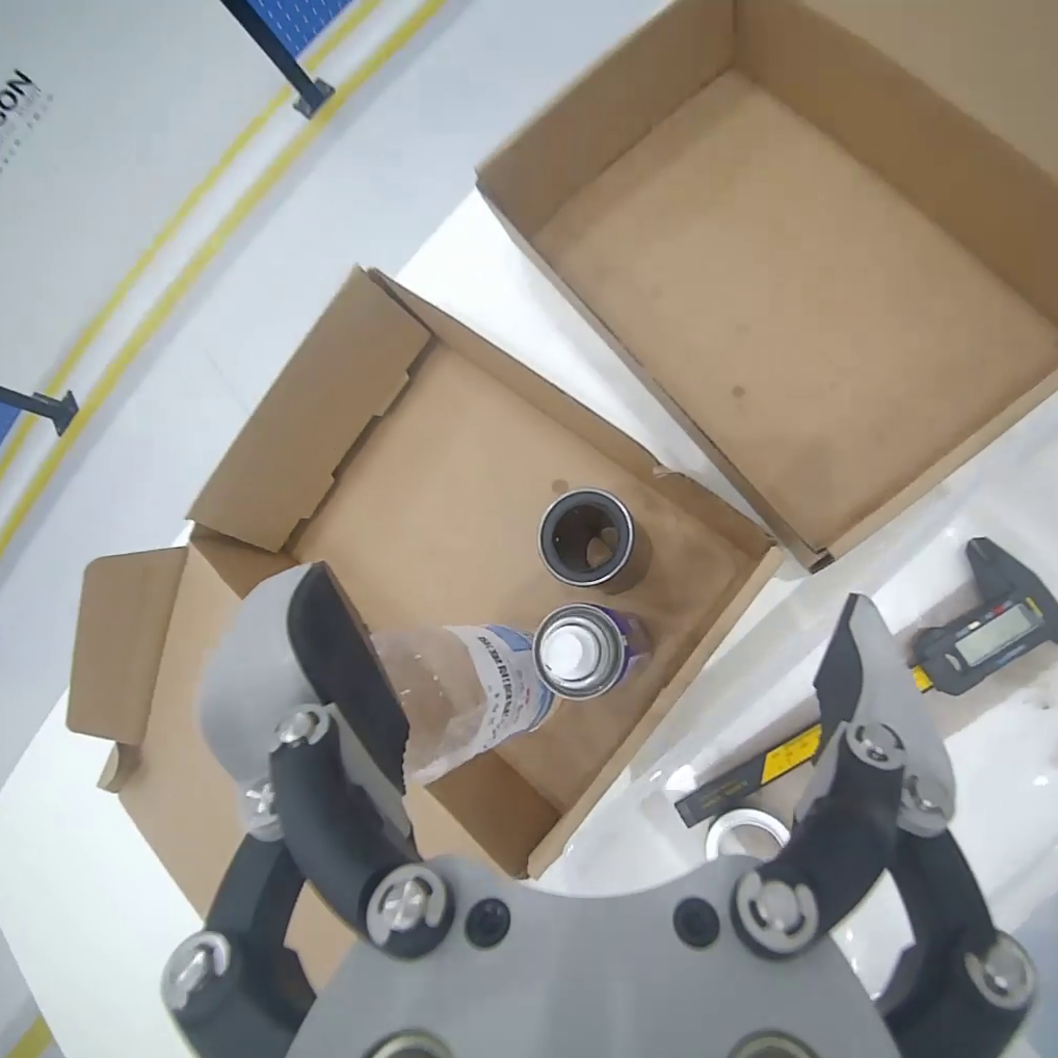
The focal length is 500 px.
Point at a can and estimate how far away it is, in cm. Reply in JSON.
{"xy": [585, 650], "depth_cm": 21.3}
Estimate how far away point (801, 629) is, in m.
0.291
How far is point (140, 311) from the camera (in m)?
1.642
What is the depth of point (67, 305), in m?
1.564
